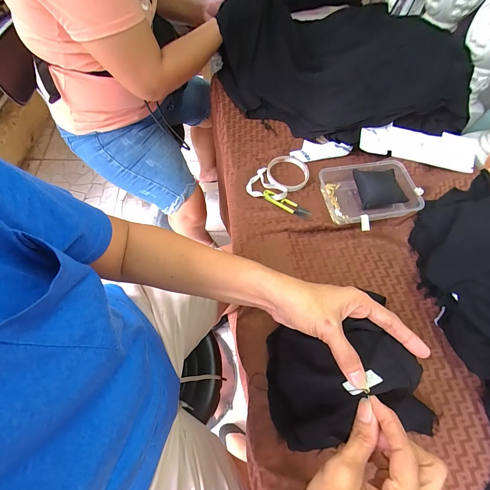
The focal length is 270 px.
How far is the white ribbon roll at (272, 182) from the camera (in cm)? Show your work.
Opposite edges: (249, 195), (305, 163)
True size ≈ 12.8 cm
Size in the image = √((305 - 249)² + (195 - 163)²) = 64 px
Distance from the camera = focal length × true size / size in the image = 270 × 12.8 / 64 = 54.0 cm
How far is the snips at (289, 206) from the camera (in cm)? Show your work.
Opposite edges: (262, 193), (309, 216)
True size ≈ 10.2 cm
Size in the image = √((309 - 262)² + (216 - 193)²) = 52 px
Distance from the camera = focal length × true size / size in the image = 270 × 10.2 / 52 = 53.0 cm
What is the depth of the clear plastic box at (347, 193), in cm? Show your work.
Opposite edges: (325, 203), (421, 189)
True size ≈ 19.0 cm
Size in the image = √((421 - 325)² + (203 - 189)²) = 97 px
Distance from the camera = focal length × true size / size in the image = 270 × 19.0 / 97 = 52.9 cm
